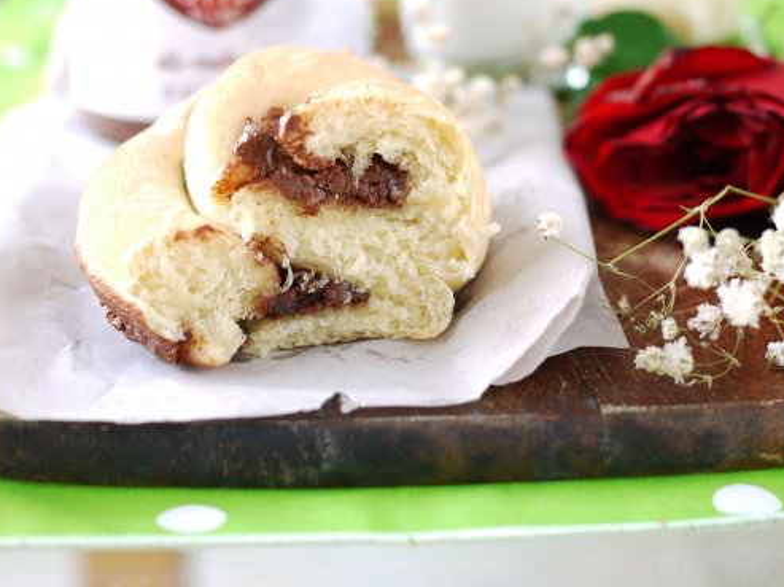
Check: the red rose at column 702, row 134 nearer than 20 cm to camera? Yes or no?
No
